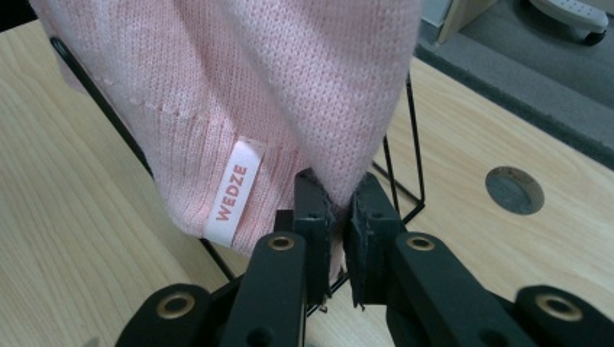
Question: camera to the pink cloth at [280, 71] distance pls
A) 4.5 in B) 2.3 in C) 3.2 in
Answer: C

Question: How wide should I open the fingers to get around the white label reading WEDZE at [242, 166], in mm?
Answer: 12 mm.

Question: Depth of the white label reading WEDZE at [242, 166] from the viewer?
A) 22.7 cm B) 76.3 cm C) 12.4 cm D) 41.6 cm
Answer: C

